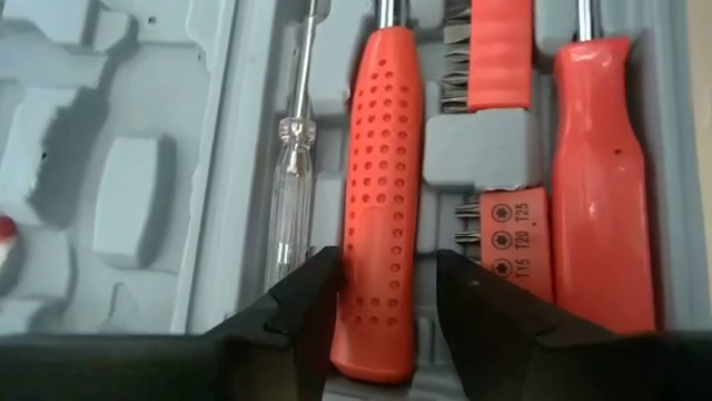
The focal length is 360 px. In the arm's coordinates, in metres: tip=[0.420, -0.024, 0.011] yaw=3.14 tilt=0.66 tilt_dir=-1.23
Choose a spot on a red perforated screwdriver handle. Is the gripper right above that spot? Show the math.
Red perforated screwdriver handle: pixel (374, 344)
Going straight down, the gripper lands at: (392, 266)
Gap right in the picture: about -0.004 m
Gap up in the picture: about -0.021 m
Picture right, in the arm's axes = (cos(yaw), sin(yaw)) = (cos(3.14), sin(3.14)) = (-1.000, 0.002)
Picture up, in the arm's axes = (-sin(yaw), cos(yaw)) = (-0.002, -1.000)
Move = gap right * picture right + gap up * picture up = -0.004 * (-1.000, 0.002) + (-0.021) * (-0.002, -1.000) = (0.004, 0.021) m
New position = tip + move = (0.420, -0.024) + (0.004, 0.021) = (0.424, -0.003) m
Length of the move = sqrt(0.004^2 + 0.021^2) = 0.021 m
Lined up (within 0.02 m)? 0.021 >= 0.02, so no
